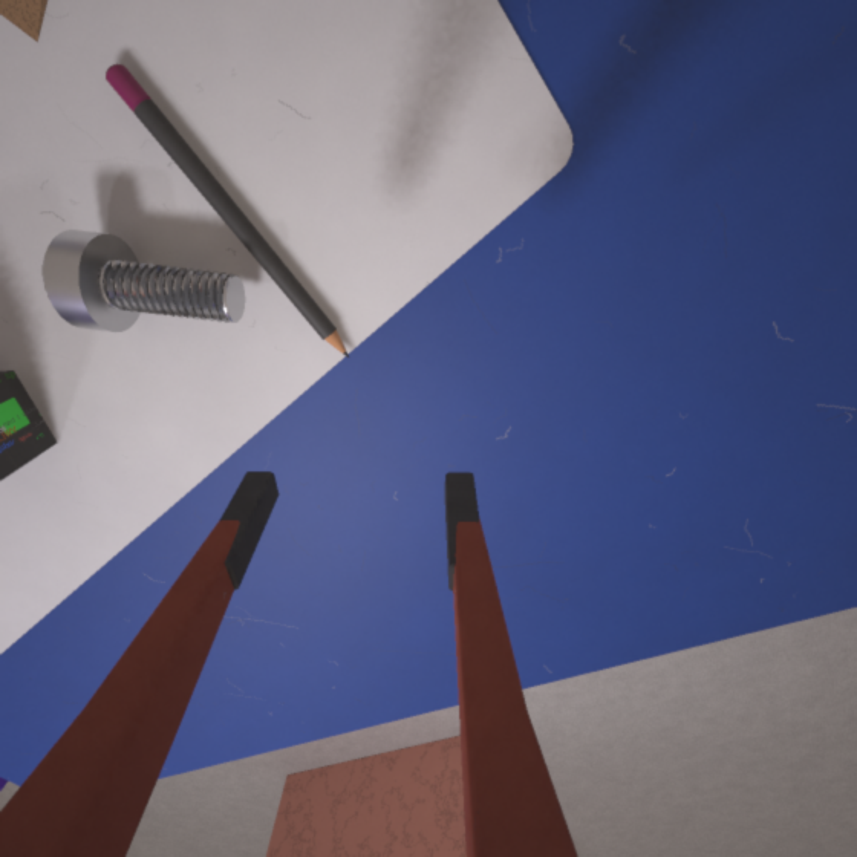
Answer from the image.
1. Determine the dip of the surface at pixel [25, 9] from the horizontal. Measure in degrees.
12 deg
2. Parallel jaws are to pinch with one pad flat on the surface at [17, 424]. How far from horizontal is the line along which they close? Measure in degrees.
0 deg
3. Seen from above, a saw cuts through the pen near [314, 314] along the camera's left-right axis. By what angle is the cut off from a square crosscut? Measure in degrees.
37 deg
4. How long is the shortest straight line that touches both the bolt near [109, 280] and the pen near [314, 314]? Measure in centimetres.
1cm
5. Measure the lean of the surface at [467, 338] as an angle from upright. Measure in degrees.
90 deg
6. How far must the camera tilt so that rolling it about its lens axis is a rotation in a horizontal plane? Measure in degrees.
29 deg
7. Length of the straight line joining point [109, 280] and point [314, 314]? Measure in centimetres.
8cm
